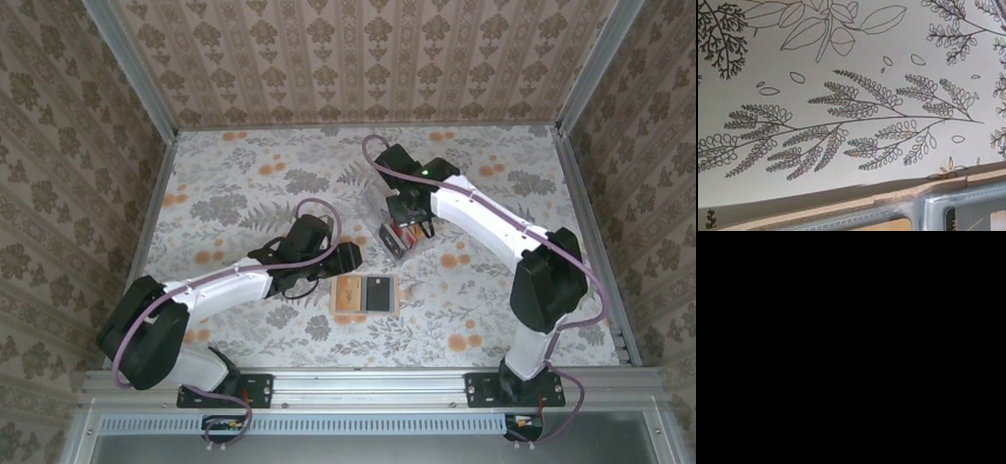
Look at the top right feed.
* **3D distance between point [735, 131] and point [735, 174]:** 0.5 inches.
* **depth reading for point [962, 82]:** 7.3 inches.
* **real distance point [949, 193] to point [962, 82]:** 1.8 inches.
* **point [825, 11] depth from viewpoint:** 6.3 inches.
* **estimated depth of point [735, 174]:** 5.9 inches.
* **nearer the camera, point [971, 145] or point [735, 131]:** Point [735, 131].
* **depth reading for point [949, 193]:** 6.9 inches.
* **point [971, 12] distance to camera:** 7.3 inches.
